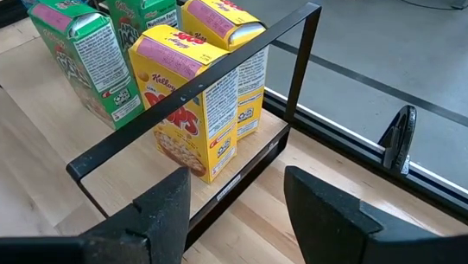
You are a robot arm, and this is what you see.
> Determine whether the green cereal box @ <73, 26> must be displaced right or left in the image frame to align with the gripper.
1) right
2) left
1
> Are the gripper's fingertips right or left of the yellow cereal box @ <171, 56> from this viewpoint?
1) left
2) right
2
